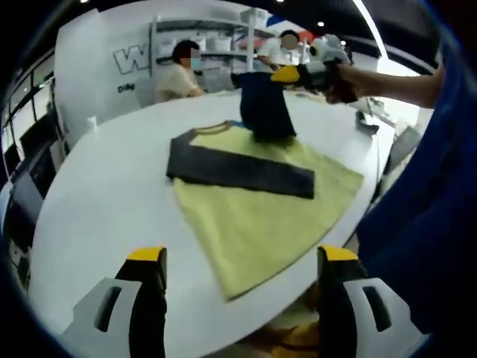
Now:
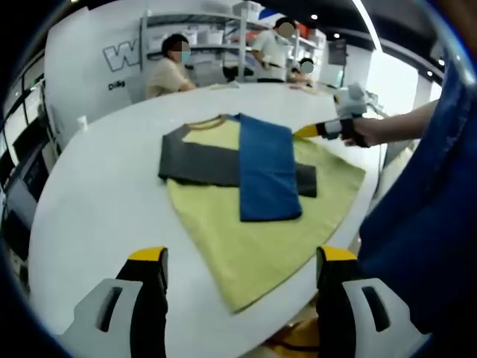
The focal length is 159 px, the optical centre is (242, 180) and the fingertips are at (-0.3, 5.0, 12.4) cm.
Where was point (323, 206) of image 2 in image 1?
[320, 207]
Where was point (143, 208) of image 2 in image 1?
[150, 205]
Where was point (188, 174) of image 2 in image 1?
[194, 175]
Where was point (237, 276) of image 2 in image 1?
[234, 266]
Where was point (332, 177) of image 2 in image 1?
[330, 181]
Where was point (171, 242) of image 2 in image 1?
[174, 236]
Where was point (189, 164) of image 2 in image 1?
[195, 166]
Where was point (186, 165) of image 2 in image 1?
[193, 166]
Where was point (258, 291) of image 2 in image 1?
[253, 280]
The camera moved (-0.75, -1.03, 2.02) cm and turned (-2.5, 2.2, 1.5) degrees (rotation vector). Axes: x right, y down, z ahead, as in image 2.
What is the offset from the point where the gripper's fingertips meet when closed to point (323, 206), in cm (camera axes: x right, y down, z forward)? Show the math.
Match in image 1: (320, 207)
Lens distortion: too large to triangulate
Depth: about 23.1 cm
Right of the camera: about 13.2 cm
Down from the camera: about 4.2 cm
From the fingertips = (right, down, depth) - fingertips = (13.2, 4.2, 23.1) - (-0.3, 5.0, 12.4) = (13.5, -0.8, 10.7) cm
Would the fingertips close on that exact spot? no
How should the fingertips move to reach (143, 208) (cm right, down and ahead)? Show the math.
Match in image 1: (150, 205)
Lens distortion: too large to triangulate
Depth: about 21.3 cm
Right of the camera: about -15.6 cm
Down from the camera: about 4.5 cm
From the fingertips = (right, down, depth) - fingertips = (-15.6, 4.5, 21.3) - (-0.3, 5.0, 12.4) = (-15.3, -0.5, 8.9) cm
Would the fingertips close on that exact spot? no
